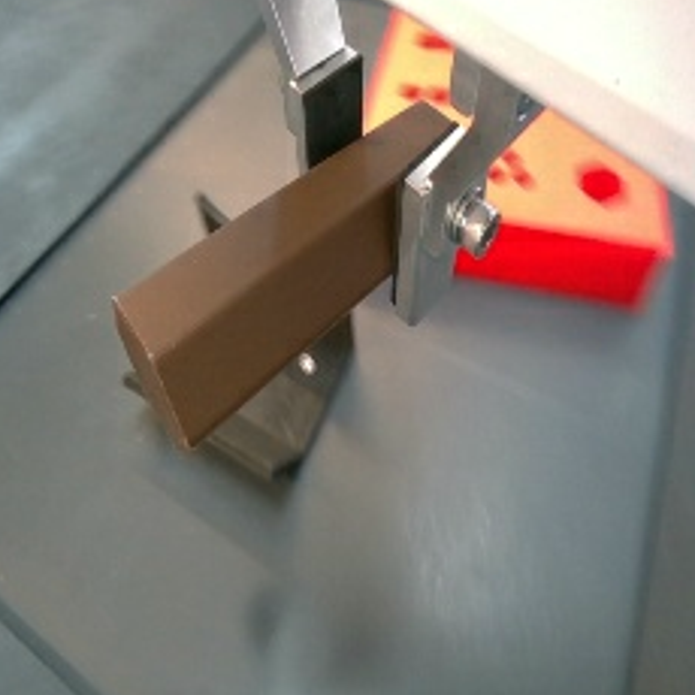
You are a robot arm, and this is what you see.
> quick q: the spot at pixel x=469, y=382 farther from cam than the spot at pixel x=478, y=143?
yes
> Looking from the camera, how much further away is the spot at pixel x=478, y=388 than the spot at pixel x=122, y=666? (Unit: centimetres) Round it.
6
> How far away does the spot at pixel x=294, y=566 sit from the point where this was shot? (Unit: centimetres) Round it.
29
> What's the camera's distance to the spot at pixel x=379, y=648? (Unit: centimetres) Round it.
26
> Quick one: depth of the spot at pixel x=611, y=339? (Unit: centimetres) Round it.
34
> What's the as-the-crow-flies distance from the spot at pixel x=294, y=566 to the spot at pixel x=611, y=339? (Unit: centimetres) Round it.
25
